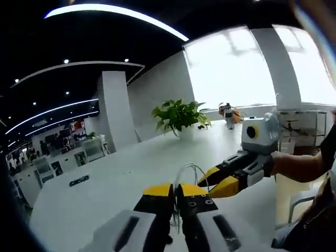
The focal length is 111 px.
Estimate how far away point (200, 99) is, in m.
2.29
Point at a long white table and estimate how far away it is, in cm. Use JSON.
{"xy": [105, 183], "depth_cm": 40.2}
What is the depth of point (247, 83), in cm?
157.9
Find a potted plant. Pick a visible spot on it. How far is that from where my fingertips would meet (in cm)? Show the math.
Where the fingertips would meet: at (170, 175), depth ≈ 12.4 cm
Potted plant: at (179, 114), depth ≈ 82.3 cm
Forward = object depth − fingertip depth = 82.3 − 12.4 = 69.9 cm
Right of the fingertips ≈ 4.9 cm
Down from the fingertips ≈ -18.6 cm
Straight-line distance = √(forward² + right² + down²) = √(69.9² + 4.9² + (-18.6)²) = 72.5 cm
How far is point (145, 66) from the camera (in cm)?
285.6
